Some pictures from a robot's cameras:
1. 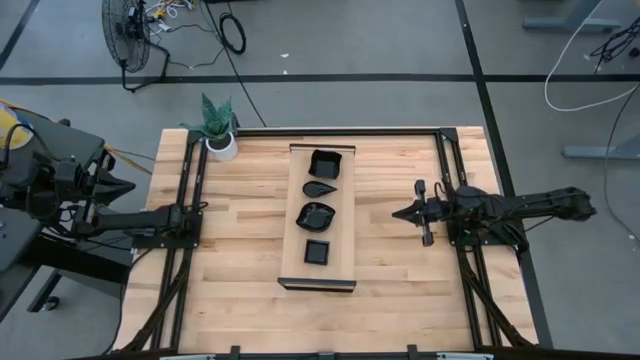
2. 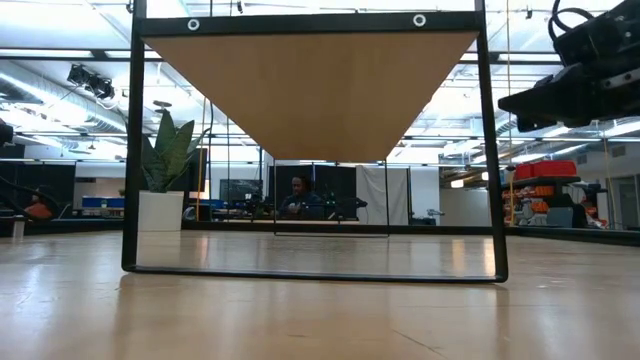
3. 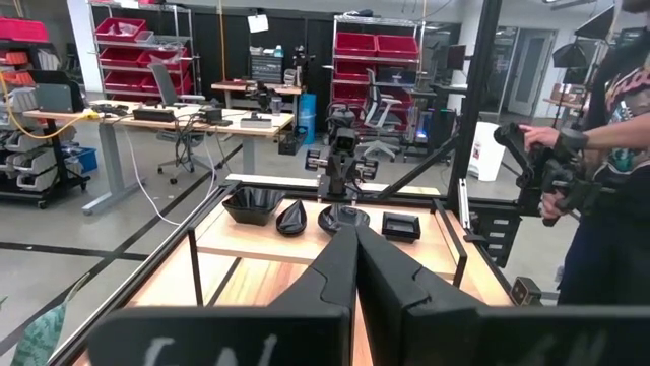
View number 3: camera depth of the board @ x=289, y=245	51.1 centimeters
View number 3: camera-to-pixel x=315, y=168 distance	83.2 centimeters
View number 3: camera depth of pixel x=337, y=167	81.6 centimeters
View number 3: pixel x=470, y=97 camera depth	90.5 centimeters
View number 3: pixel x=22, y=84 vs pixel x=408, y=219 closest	pixel x=408, y=219
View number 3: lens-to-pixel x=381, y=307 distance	7.7 centimeters
